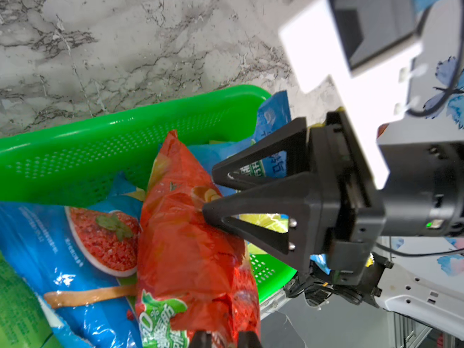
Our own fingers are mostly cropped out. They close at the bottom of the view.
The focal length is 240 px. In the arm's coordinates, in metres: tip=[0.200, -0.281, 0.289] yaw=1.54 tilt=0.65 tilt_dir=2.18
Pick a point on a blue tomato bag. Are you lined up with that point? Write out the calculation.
Blue tomato bag: pixel (68, 248)
Where the gripper would land if lowered straight down: (211, 327)
Gap right in the picture ≈ -0.053 m
Gap up in the picture ≈ 0.024 m
Picture right, in the arm's axes = (cos(yaw), sin(yaw)) = (cos(1.54), sin(1.54)) = (0.031, 1.000)
Picture up, in the arm's axes = (-sin(yaw), cos(yaw)) = (-1.000, 0.031)
Move = gap right × picture right + gap up × picture up = -0.053 × (0.031, 1.000) + 0.024 × (-1.000, 0.031) = (-0.026, -0.052) m
Goal = tip + move = (0.200, -0.281) + (-0.026, -0.052) = (0.174, -0.333) m
Length of the move = √((-0.026)² + (-0.052)²) = 0.058 m
Lined up (within 0.02 m)? 0.058 ≥ 0.02, so no
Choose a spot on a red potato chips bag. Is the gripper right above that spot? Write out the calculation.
Red potato chips bag: pixel (198, 293)
Where the gripper would land if lowered straight down: (211, 327)
Gap right in the picture ≈ 0.001 m
Gap up in the picture ≈ 0.009 m
Picture right, in the arm's axes = (cos(yaw), sin(yaw)) = (cos(1.54), sin(1.54)) = (0.031, 1.000)
Picture up, in the arm's axes = (-sin(yaw), cos(yaw)) = (-1.000, 0.031)
Move = gap right × picture right + gap up × picture up = 0.001 × (0.031, 1.000) + 0.009 × (-1.000, 0.031) = (-0.009, 0.001) m
Goal = tip + move = (0.200, -0.281) + (-0.009, 0.001) = (0.191, -0.280) m
Length of the move = √((-0.009)² + 0.001²) = 0.009 m
Lined up (within 0.02 m)? 0.009 < 0.02, so yes
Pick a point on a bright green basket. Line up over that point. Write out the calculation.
Bright green basket: pixel (58, 165)
Where the gripper would land if lowered straight down: (211, 327)
Gap right in the picture ≈ -0.062 m
Gap up in the picture ≈ 0.075 m
Picture right, in the arm's axes = (cos(yaw), sin(yaw)) = (cos(1.54), sin(1.54)) = (0.031, 1.000)
Picture up, in the arm's axes = (-sin(yaw), cos(yaw)) = (-1.000, 0.031)
Move = gap right × picture right + gap up × picture up = -0.062 × (0.031, 1.000) + 0.075 × (-1.000, 0.031) = (-0.077, -0.060) m
Goal = tip + move = (0.200, -0.281) + (-0.077, -0.060) = (0.123, -0.341) m
Length of the move = √((-0.077)² + (-0.060)²) = 0.098 m
Lined up before moving (within 0.02 m)? 0.098 ≥ 0.02, so no
